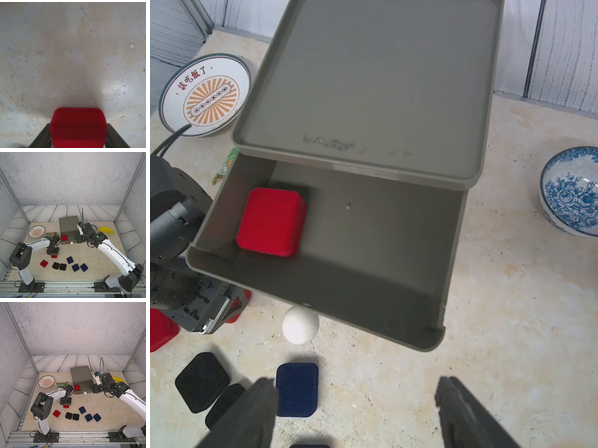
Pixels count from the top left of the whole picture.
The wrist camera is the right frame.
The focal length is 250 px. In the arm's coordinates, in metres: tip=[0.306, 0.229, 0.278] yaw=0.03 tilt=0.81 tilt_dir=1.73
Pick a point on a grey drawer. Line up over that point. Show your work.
Grey drawer: at (448, 272)
Going straight down, the gripper lands at: (384, 348)
Error right in the picture ≈ 0.051 m
Error up in the picture ≈ 0.051 m
Picture right, in the arm's axes = (cos(yaw), sin(yaw)) = (cos(0.03), sin(0.03)) = (1.000, 0.030)
Picture up, in the arm's axes = (-sin(yaw), cos(yaw)) = (-0.030, 1.000)
Move = error right * picture right + error up * picture up = 0.051 * (1.000, 0.030) + 0.051 * (-0.030, 1.000) = (0.049, 0.053) m
Target = tip + move = (0.306, 0.229) + (0.049, 0.053) = (0.355, 0.282) m
Distance to move = sqrt(0.049^2 + 0.053^2) = 0.072 m
Already lined up (within 0.02 m)? 0.072 >= 0.02, so no
